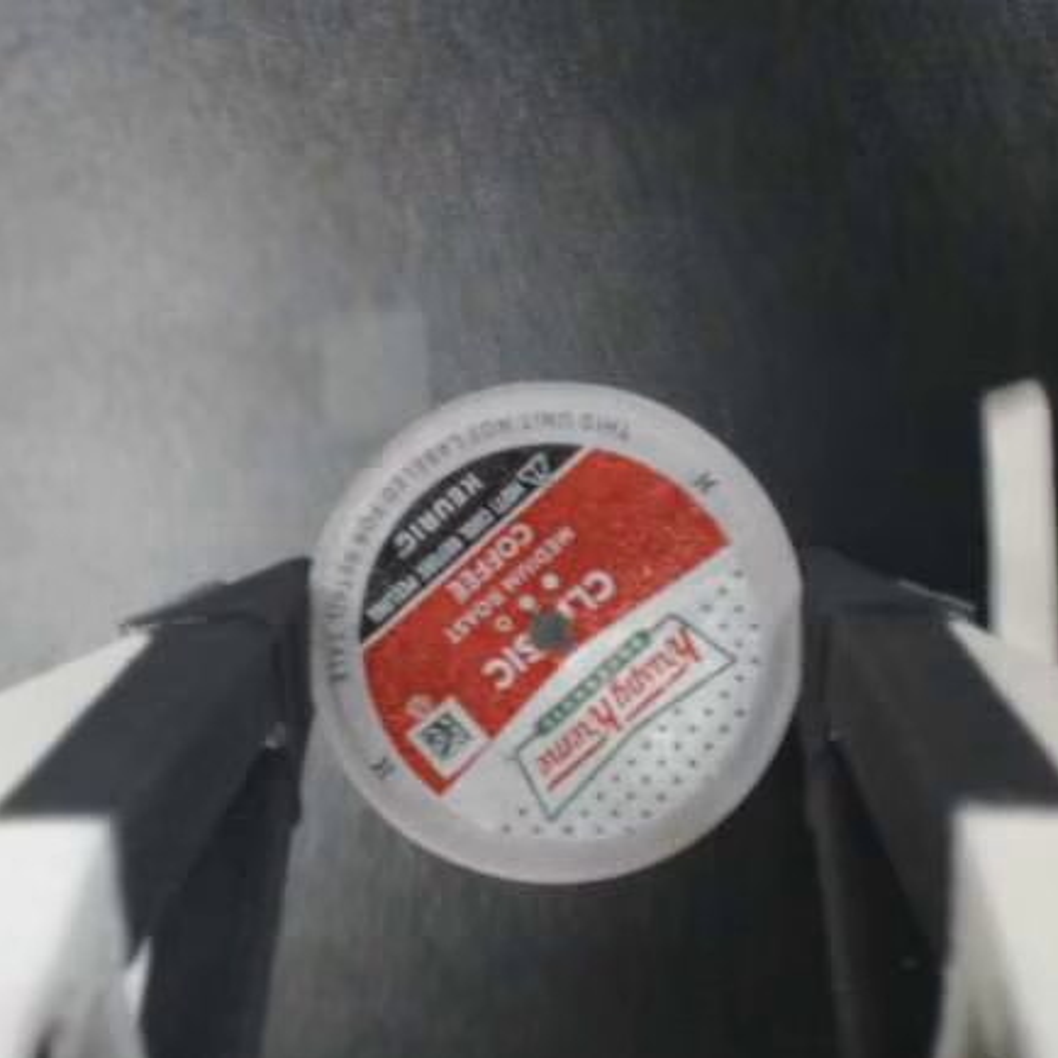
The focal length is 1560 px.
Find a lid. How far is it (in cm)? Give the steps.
Pixel: (557, 574)
Edges: (555, 383), (555, 881)
Span in pixels = 881 - 383 = 498 px
Actual span: about 3.9 cm
Depth = focal length * actual span / span in pixels = 1560 * 3.9 / 498 = 12.2 cm
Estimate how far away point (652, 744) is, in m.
0.122
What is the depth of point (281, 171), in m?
0.268
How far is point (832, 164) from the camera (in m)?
0.256
